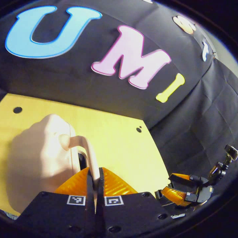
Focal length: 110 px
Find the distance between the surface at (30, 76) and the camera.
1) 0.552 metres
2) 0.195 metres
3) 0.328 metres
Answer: 3
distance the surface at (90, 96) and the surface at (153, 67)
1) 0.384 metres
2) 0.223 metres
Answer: 1
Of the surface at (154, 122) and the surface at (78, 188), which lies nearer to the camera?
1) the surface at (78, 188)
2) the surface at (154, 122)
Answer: 1
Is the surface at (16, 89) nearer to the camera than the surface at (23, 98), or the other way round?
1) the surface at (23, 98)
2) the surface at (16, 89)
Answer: 2
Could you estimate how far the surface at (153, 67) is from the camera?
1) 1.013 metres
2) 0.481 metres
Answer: 2
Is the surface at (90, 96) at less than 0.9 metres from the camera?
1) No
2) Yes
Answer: 2
